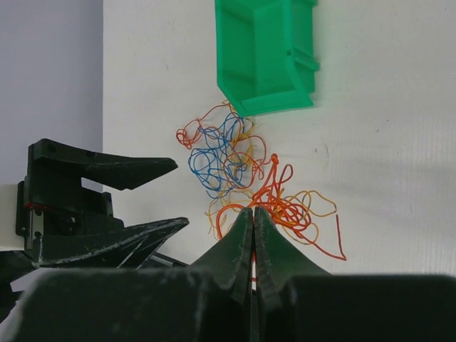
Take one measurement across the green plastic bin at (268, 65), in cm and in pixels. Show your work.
True size ≈ 13.0 cm
Edge pixels: (217, 58), (313, 56)
Size in pixels = sqrt((313 - 217)^2 + (58 - 56)^2) = 96 px
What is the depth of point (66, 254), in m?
0.230
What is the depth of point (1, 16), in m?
0.667
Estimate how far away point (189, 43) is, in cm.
56.8
